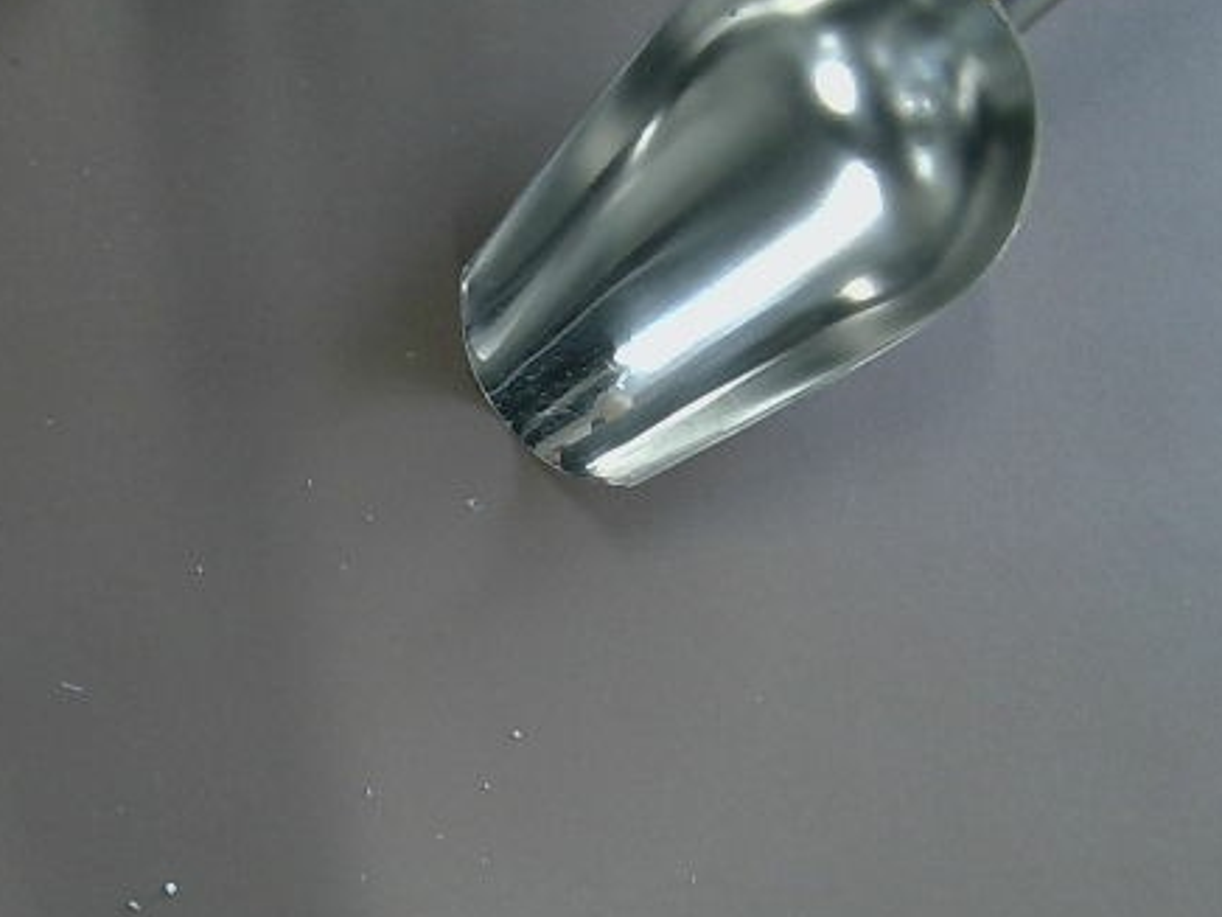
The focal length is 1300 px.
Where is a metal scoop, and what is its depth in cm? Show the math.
Location: (800, 172)
Opposite edges: (663, 25), (959, 291)
Size in the image = √((959 − 663)² + (291 − 25)²) = 398 px
Physical size ≈ 9.5 cm
Distance = focal length × physical size / size in the image = 1300 × 9.5 / 398 = 31.0 cm
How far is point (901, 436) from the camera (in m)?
0.344
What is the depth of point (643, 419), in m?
0.327
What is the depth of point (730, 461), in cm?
34.5
